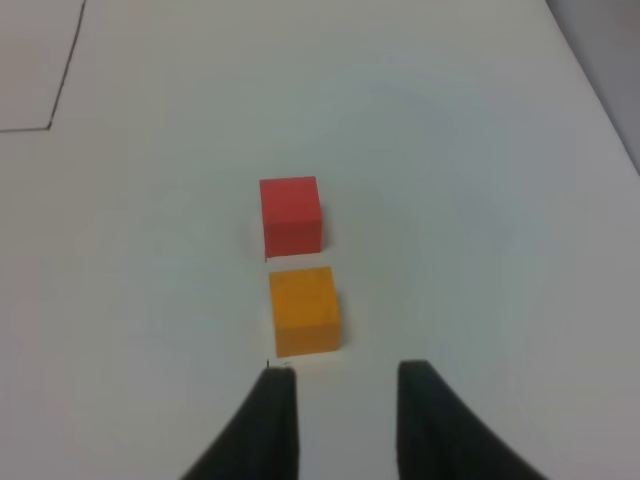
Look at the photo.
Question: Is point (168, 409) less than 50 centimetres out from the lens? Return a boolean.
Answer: True

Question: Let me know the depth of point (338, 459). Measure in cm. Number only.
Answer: 34.4

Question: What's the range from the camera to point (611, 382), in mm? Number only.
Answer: 384

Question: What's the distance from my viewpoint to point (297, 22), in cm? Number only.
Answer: 61.8

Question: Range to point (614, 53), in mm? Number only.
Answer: 555

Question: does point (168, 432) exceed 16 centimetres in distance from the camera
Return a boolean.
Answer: True

